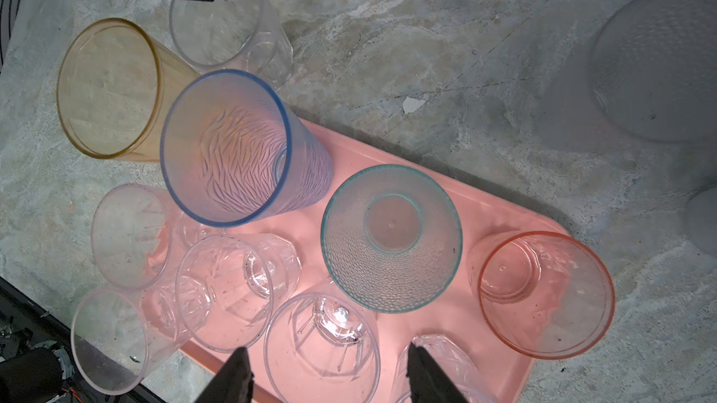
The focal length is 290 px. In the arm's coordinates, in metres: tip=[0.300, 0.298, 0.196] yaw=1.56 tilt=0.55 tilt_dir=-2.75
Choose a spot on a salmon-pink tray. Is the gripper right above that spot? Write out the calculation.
Salmon-pink tray: at (482, 214)
Going straight down, the gripper lands at: (354, 299)
Gap right in the picture ~ 0.098 m
Gap up in the picture ~ 0.047 m
Picture right, in the arm's axes = (cos(yaw), sin(yaw)) = (cos(1.56), sin(1.56)) = (0.011, 1.000)
Picture up, in the arm's axes = (-sin(yaw), cos(yaw)) = (-1.000, 0.011)
Move = gap right * picture right + gap up * picture up = 0.098 * (0.011, 1.000) + 0.047 * (-1.000, 0.011) = (-0.046, 0.099) m
Target = tip + move = (0.300, 0.298) + (-0.046, 0.099) = (0.254, 0.397) m
Distance to move = sqrt((-0.046)**2 + 0.099**2) = 0.109 m
Lined up (within 0.02 m)? 0.109 >= 0.02, so no
